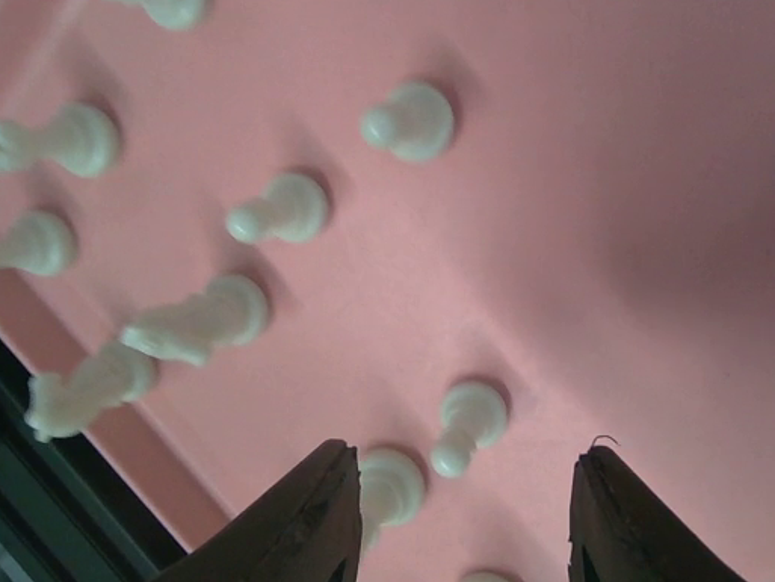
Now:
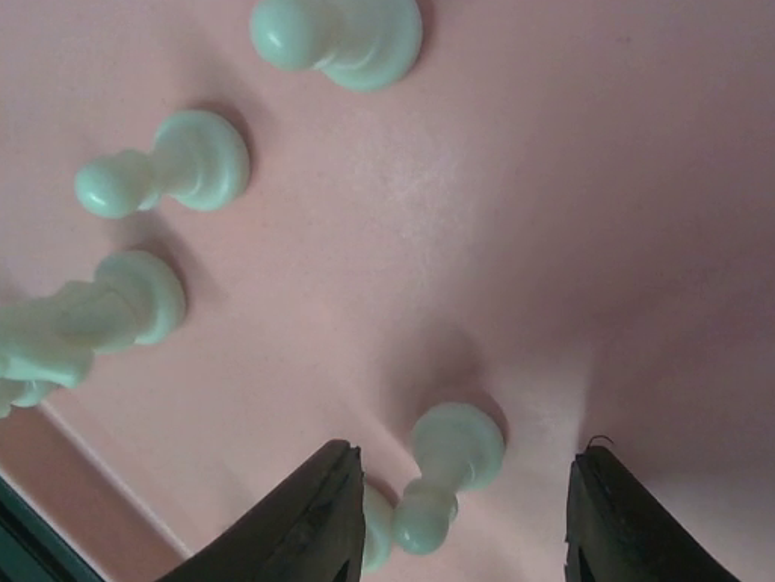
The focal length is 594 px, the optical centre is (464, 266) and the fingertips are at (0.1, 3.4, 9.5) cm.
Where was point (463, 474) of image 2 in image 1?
[476, 439]
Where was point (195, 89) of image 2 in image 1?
[293, 160]
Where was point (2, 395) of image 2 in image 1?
[118, 388]
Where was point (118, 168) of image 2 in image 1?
[254, 209]
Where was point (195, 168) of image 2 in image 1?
[294, 212]
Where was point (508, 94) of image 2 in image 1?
[510, 164]
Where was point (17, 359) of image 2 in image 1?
[168, 343]
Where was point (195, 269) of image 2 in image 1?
[279, 288]
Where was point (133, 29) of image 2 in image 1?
[252, 120]
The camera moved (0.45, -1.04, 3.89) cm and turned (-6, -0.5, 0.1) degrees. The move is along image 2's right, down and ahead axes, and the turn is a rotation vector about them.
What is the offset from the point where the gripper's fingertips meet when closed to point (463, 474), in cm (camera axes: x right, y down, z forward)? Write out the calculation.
Same point in image 1: (476, 439)
Lens distortion: small
With the camera's turn undone = (476, 439) rotated by (6, 0.5, -0.1) degrees = (481, 373)
Parallax in y = 373 - 474 = -101 px
Pixels from centre = 373 - 266 = 107 px
Depth = (focal length × move down - pixels from centre × move ahead) / parallax = (594 × (-1.04) - 107 × 3.89) / (-101) = (-617.76 - 416.23) / (-101) = -1033.99 / (-101) = 10.2 cm
Right of the camera = (x - centre x) × depth / focal length = (463 - 464) × 10.2 / 594 = 0.0 cm
Down from the camera = (y - centre y) × depth / focal length = (474 - 266) × 10.2 / 594 = 3.6 cm
From the fingertips = (right, down, depth) - fingertips = (0.0, 3.6, 10.2) - (0.1, 3.4, 9.5) = (-0.1, 0.2, 0.7) cm
Would the fingertips close on that exact spot? maybe
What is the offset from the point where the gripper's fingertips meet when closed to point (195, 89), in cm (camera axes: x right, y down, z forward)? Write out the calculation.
Same point in image 1: (293, 160)
Lens distortion: small
With the camera's turn undone = (293, 160) rotated by (6, 0.5, -0.1) degrees = (294, 95)
Parallax in x = 294 - 195 = 99 px
Pixels from centre = 294 - 464 = -170 px
Depth = (focal length × move right - pixels from centre × move ahead) / parallax = (594 × 0.45 - (-170) × 3.89) / 99 = (267.3 - (-661.3)) / 99 = 928.6 / 99 = 9.4 cm
Right of the camera = (x - centre x) × depth / focal length = (195 - 464) × 9.4 / 594 = -4.3 cm
Down from the camera = (y - centre y) × depth / focal length = (89 - 266) × 9.4 / 594 = -2.8 cm
From the fingertips = (right, down, depth) - fingertips = (-4.3, -2.8, 9.4) - (0.1, 3.4, 9.5) = (-4.4, -6.2, -0.1) cm
Would the fingertips close on that exact spot? no
